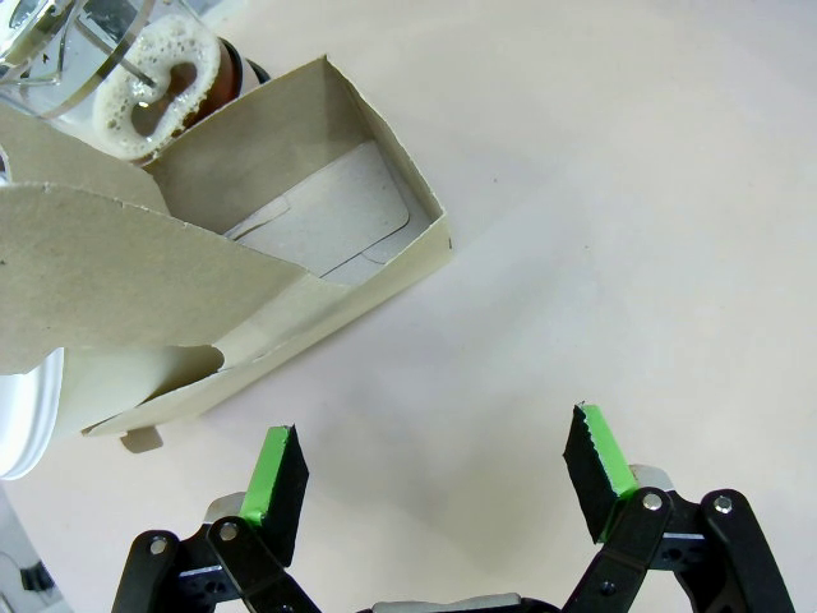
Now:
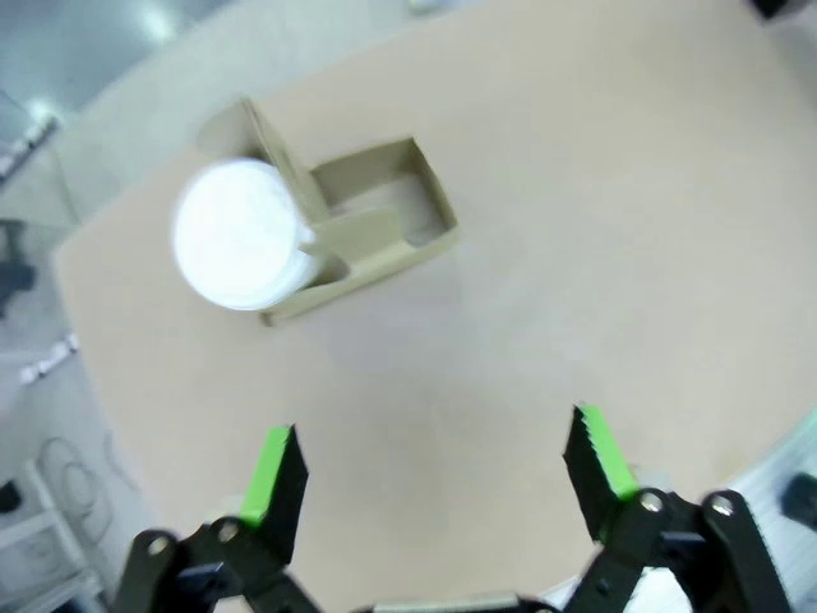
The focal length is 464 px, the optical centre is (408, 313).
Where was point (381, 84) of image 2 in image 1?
[302, 23]
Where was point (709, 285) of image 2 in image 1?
out of view
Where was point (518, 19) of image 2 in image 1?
out of view
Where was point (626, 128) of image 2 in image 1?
[695, 32]
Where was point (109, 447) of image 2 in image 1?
hidden
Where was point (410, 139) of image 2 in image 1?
[322, 59]
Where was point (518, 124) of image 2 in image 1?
[531, 39]
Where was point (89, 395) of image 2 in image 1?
hidden
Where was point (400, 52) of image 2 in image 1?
out of view
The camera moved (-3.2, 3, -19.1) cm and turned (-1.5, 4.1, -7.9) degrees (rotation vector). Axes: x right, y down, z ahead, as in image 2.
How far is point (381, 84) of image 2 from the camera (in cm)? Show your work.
Same point in image 1: (302, 23)
Lens distortion: too large to triangulate
Estimated depth ≈ 43.8 cm
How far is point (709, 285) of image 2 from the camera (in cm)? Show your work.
Same point in image 1: out of view, so can't triangulate
Estimated depth ≈ 41.1 cm
